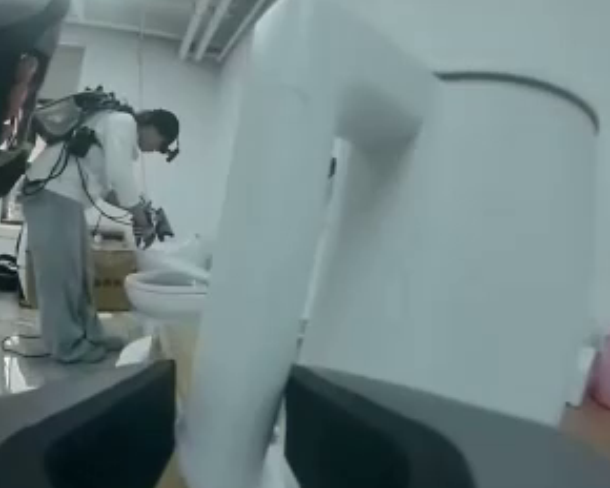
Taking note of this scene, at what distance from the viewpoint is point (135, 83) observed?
2.711 meters

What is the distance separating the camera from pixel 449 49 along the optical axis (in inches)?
33.75

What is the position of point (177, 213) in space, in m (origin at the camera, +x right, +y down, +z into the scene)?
(-1.310, -0.305, 3.089)

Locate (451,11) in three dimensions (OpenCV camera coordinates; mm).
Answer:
(488, -706, 826)

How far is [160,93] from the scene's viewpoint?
112.17 inches

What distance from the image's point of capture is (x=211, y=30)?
239.4cm

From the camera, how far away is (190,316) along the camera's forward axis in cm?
137.0

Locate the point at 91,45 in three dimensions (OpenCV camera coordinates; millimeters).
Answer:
(-2149, -2048, 2419)

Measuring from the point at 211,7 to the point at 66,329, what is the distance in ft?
9.019

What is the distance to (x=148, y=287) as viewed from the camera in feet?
4.356

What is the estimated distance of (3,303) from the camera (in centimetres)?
146.3

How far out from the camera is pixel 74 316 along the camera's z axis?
1.149m

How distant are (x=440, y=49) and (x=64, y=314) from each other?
173.3cm

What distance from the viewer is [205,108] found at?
3090 mm
